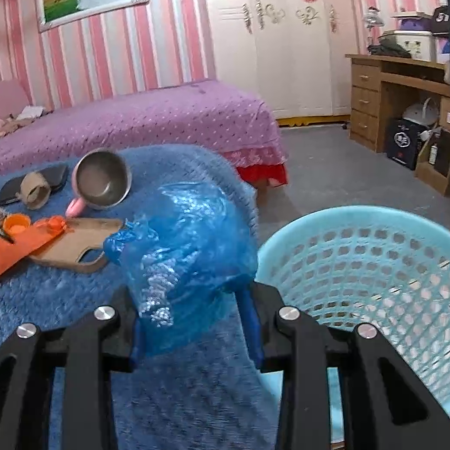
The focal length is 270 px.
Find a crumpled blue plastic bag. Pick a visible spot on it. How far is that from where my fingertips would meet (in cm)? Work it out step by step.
Where the fingertips would meet: at (197, 267), depth ≈ 12.9 cm
Crumpled blue plastic bag: at (189, 238), depth ≈ 9.0 cm
Forward = object depth - fingertip depth = 9.0 - 12.9 = -3.9 cm
Right of the fingertips ≈ -0.3 cm
Down from the fingertips ≈ -2.1 cm
Distance = √(forward² + right² + down²) = √((-3.9)² + (-0.3)² + (-2.1)²) = 4.4 cm
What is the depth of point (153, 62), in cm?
267.8
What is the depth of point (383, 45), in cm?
141.4
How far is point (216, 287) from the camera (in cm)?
8.7
